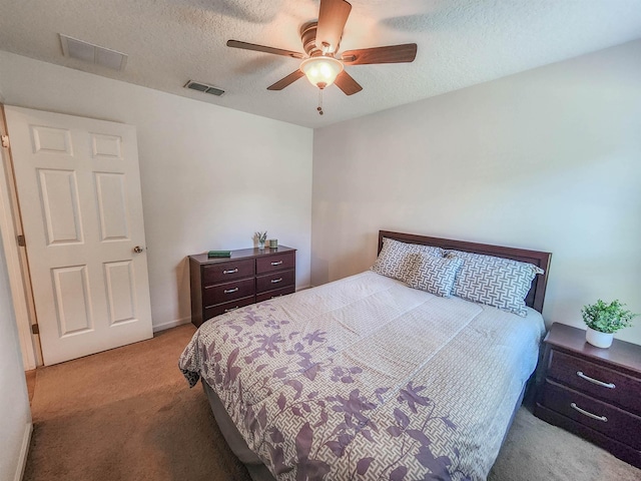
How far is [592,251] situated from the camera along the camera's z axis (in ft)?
6.17

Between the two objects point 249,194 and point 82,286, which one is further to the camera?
point 249,194

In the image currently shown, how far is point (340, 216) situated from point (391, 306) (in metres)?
1.88

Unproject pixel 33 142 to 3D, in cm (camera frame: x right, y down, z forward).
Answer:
(-220, -75, 200)

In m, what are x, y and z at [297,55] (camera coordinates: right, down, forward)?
(-0.13, -1.05, 1.48)

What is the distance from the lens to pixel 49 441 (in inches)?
62.0

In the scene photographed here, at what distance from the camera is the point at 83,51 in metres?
1.91

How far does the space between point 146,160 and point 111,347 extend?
72.5 inches

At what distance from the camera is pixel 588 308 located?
174 cm

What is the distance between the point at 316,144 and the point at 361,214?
1.33 meters

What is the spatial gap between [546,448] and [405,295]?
4.00 feet

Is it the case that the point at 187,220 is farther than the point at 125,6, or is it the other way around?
the point at 187,220

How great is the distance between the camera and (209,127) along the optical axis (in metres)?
2.96

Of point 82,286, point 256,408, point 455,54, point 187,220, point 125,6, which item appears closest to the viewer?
point 256,408

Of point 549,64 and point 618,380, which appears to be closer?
point 618,380

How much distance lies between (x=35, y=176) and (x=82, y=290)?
98 centimetres

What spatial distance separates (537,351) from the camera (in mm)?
1787

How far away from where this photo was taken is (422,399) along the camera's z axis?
1.07 metres

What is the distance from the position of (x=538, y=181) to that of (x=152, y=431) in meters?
3.29

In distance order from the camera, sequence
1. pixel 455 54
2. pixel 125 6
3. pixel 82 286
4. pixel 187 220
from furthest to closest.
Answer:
1. pixel 187 220
2. pixel 82 286
3. pixel 455 54
4. pixel 125 6

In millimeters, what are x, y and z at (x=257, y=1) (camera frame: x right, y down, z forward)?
(-334, -1274, 1394)

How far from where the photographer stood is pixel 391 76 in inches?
85.5

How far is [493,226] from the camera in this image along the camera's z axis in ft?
7.68
